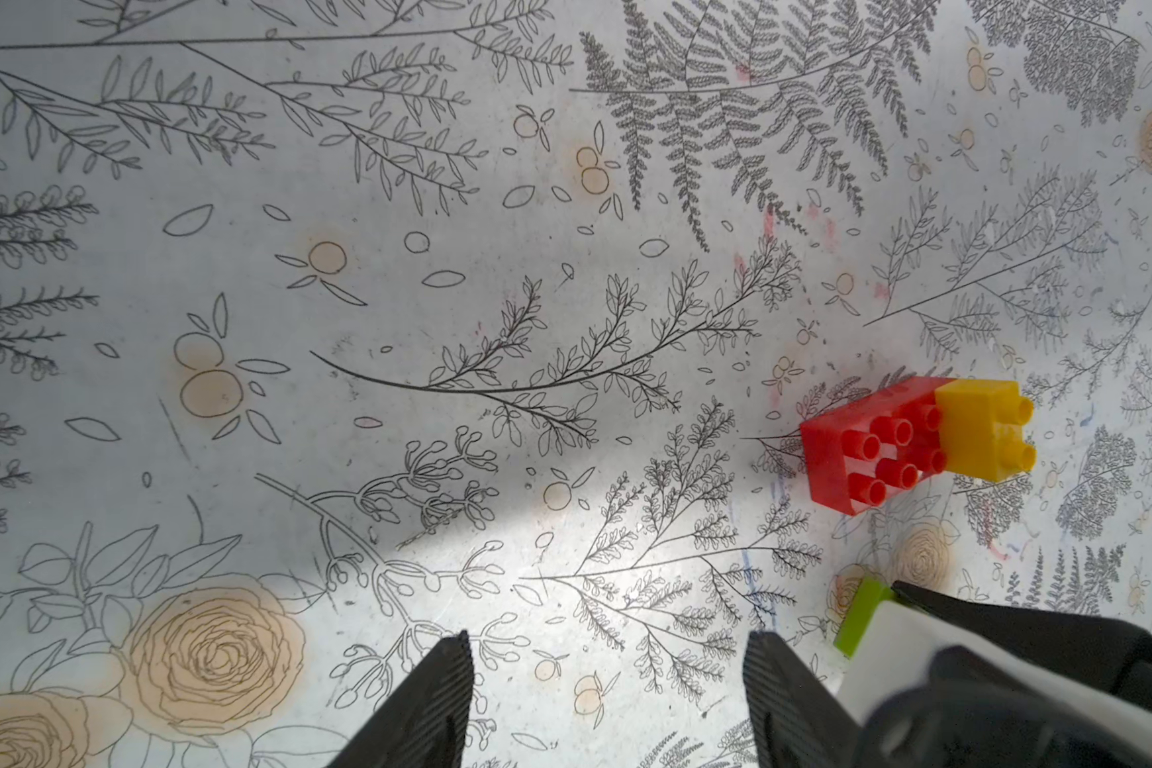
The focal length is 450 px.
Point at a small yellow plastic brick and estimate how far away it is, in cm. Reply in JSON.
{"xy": [984, 409], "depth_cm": 15.6}
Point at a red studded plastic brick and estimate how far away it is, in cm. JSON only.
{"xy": [873, 448], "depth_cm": 15.8}
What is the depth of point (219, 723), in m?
0.12
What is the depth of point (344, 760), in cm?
6.2
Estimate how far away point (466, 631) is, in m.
0.14
